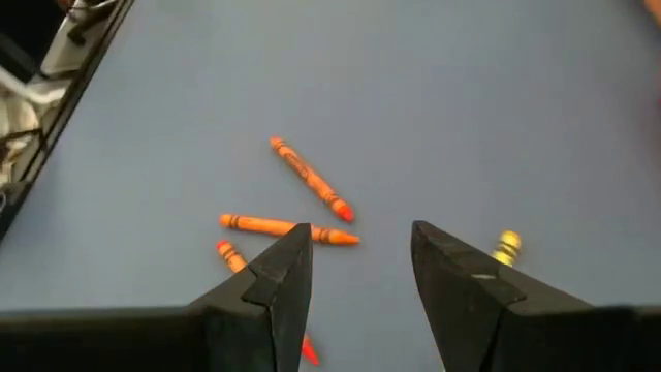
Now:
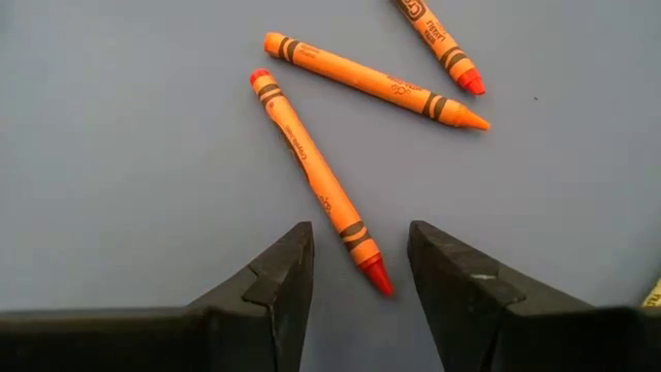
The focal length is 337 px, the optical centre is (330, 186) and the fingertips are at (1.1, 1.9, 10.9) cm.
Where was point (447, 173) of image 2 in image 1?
[340, 276]
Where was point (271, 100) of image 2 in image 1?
[230, 258]
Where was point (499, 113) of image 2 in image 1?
[366, 228]
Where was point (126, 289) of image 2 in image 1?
out of view
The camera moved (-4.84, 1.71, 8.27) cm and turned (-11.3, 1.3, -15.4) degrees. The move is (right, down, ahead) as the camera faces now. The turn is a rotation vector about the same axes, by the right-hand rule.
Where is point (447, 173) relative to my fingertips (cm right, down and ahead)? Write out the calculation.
Match in image 1: (340, 276)
Lens distortion: small
Corrected for the turn = (340, 276) rotated by (11.3, -1.3, 15.4) degrees = (317, 207)
Shift in x = 317 - 447 = -130 px
Pixels from centre = 317 - 330 = -13 px
Depth = (focal length * move right - pixels from centre * move ahead) / shift = (337 * (-4.84) - (-13) * 8.27) / (-130) = (-1631.08 - (-107.51)) / (-130) = -1523.57 / (-130) = 11.7 cm
Right of the camera = (x - centre x) * depth / focal length = (447 - 330) * 11.7 / 337 = 4.1 cm
Down from the camera = (y - centre y) * depth / focal length = (173 - 186) * 11.7 / 337 = -0.5 cm
Offset = (right, down, depth) - fingertips = (4.1, -0.5, 11.7) - (1.1, 1.9, 10.9) = (3.0, -2.4, 0.8) cm
Would closing now pinch that exact spot? no
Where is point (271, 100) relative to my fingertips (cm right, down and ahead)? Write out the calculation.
Match in image 1: (230, 258)
Lens distortion: small
Corrected for the turn = (230, 258) rotated by (11.3, -1.3, 15.4) degrees = (217, 162)
Shift in y = 162 - 100 = 62 px
Pixels from centre = 162 - 186 = -24 px
Depth = (focal length * move down - pixels from centre * move ahead) / shift = (337 * 1.71 - (-24) * 8.27) / 62 = (576.27 - (-198.48)) / 62 = 774.75 / 62 = 12.5 cm
Right of the camera = (x - centre x) * depth / focal length = (271 - 330) * 12.5 / 337 = -2.2 cm
Down from the camera = (y - centre y) * depth / focal length = (100 - 186) * 12.5 / 337 = -3.2 cm
Offset = (right, down, depth) - fingertips = (-2.2, -3.2, 12.5) - (1.1, 1.9, 10.9) = (-3.3, -5.1, 1.6) cm
Would closing now pinch that exact spot? no
